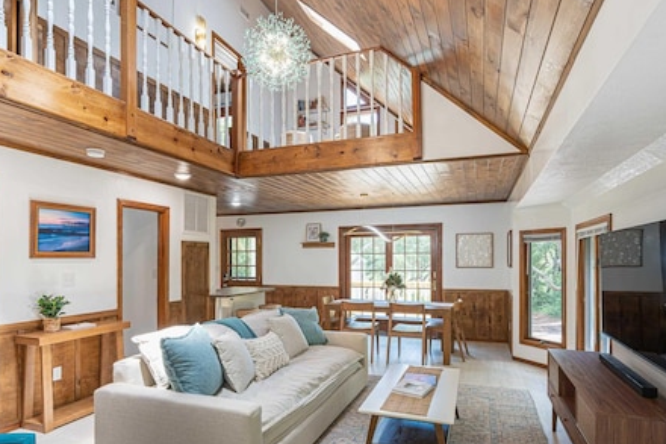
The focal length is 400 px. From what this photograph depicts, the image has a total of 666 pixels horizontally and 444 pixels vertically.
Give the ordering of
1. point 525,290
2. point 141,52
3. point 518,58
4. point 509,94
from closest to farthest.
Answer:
point 518,58 → point 509,94 → point 141,52 → point 525,290

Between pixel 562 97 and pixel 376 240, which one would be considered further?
pixel 376 240

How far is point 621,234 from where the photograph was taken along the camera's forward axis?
2.81 m

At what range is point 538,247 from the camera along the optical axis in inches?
210

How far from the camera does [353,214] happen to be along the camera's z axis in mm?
7430

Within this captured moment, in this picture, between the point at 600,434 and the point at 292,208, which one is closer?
the point at 600,434

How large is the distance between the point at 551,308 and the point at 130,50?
17.4 ft

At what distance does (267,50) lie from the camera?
3.46 metres

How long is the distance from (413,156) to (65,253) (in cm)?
333

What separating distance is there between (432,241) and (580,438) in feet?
15.7

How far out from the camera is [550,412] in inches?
136

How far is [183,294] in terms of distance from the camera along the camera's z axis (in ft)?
16.7

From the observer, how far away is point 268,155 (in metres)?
4.26

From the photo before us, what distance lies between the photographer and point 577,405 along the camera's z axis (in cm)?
243

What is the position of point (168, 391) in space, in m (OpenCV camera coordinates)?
(-0.98, 1.02, 2.32)

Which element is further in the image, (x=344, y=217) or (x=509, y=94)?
(x=344, y=217)

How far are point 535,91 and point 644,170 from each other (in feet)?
3.18

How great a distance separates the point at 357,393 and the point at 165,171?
2997mm

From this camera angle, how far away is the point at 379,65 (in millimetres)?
4611

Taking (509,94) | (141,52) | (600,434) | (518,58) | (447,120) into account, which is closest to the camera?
(600,434)

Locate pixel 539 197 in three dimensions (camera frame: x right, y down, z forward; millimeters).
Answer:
(2203, -239, 4293)

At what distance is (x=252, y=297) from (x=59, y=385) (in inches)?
121

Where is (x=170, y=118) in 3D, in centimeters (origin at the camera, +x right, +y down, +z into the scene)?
(-138, -86, 345)
